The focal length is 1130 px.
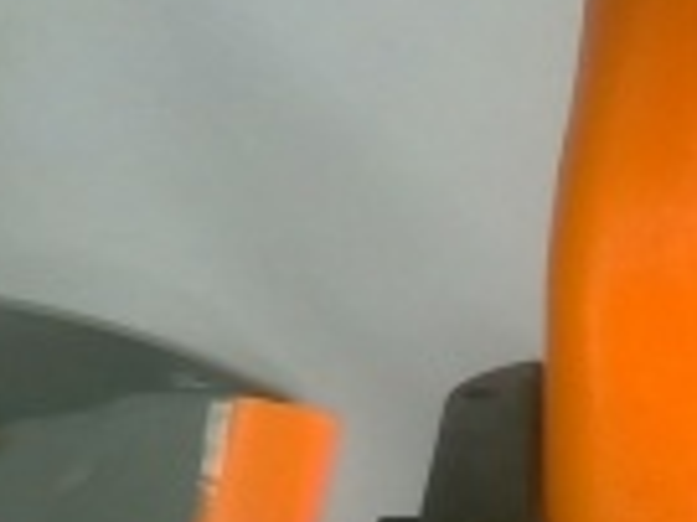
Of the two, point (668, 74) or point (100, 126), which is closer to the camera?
point (668, 74)

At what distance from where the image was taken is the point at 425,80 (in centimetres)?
22.2

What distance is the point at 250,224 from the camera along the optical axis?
21.2 cm

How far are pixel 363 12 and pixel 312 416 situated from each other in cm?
8.9

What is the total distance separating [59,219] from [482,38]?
3.40 inches

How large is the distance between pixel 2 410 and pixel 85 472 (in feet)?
0.064

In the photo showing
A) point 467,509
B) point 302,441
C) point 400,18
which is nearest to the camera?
point 467,509

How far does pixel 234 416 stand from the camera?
0.185m

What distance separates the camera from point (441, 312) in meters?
0.194

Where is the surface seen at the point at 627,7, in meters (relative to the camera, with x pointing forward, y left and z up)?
(0.095, -0.024, 0.021)

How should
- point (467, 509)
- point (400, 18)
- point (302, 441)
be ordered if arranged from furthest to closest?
point (400, 18)
point (302, 441)
point (467, 509)

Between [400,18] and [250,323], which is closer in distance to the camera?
[250,323]

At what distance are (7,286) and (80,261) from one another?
13mm

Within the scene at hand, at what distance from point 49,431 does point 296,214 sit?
0.056 metres

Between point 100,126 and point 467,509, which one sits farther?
point 100,126

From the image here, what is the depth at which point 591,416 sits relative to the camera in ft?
0.269

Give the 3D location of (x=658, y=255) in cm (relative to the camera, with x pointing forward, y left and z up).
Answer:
(8.8, -2.5, 0.1)

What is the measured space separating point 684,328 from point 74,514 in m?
0.131

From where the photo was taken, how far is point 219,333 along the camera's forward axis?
0.660 ft

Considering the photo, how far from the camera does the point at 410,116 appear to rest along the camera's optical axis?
217mm

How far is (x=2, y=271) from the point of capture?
0.219m

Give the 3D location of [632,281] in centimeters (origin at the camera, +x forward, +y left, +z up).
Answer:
(8.7, -2.2, -0.2)

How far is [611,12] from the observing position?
0.096m
